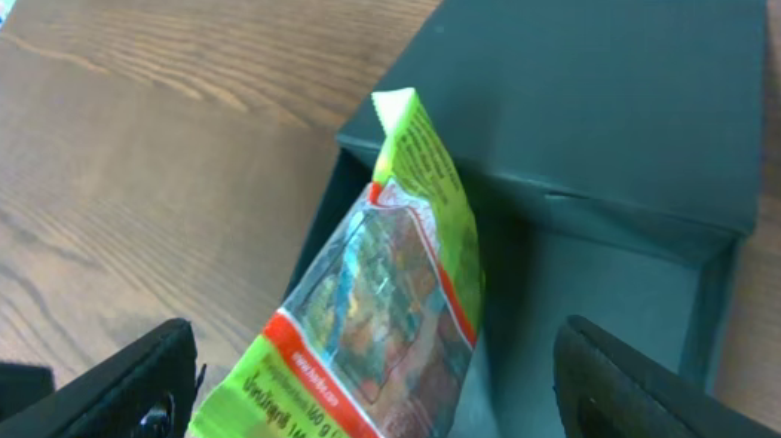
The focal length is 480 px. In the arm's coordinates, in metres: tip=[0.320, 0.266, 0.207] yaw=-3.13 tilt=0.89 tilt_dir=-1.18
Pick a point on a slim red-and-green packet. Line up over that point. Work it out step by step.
Slim red-and-green packet: pixel (345, 379)
Where the gripper would land: (524, 365)
Offset right in the picture ≈ -0.037 m
Offset up in the picture ≈ -0.006 m
Picture right, in the arm's axes = (cos(yaw), sin(yaw)) = (cos(-3.13), sin(-3.13)) = (-1.000, -0.012)
Picture up, in the arm's axes = (-sin(yaw), cos(yaw)) = (0.012, -1.000)
Move = offset right × picture right + offset up × picture up = -0.037 × (-1.000, -0.012) + (-0.006) × (0.012, -1.000) = (0.037, 0.006) m
Goal = tip + move = (0.320, 0.266) + (0.037, 0.006) = (0.357, 0.272) m
Length of the move = √(0.037² + 0.006²) = 0.037 m
Already lined up (within 0.02 m)? 0.037 ≥ 0.02, so no
